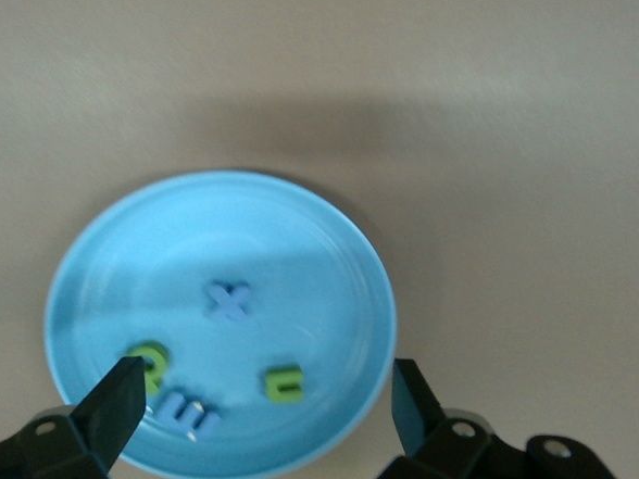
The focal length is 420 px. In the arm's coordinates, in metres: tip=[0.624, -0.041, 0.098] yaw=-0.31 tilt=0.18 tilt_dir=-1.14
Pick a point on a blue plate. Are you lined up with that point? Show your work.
Blue plate: pixel (232, 269)
Going straight down, the gripper lands at: (258, 289)
Error right in the image ≈ -0.015 m
Error up in the image ≈ 0.014 m
Image right, in the arm's axes = (cos(yaw), sin(yaw)) = (cos(-0.31), sin(-0.31)) = (0.952, -0.305)
Image up, in the arm's axes = (-sin(yaw), cos(yaw)) = (0.305, 0.952)
Move = error right × image right + error up × image up = -0.015 × (0.952, -0.305) + 0.014 × (0.305, 0.952) = (-0.010, 0.018) m
Target = tip + move = (0.624, -0.041) + (-0.010, 0.018) = (0.614, -0.023) m
Distance to move = √((-0.010)² + 0.018²) = 0.021 m
Lined up (within 0.02 m)? 0.021 ≥ 0.02, so no
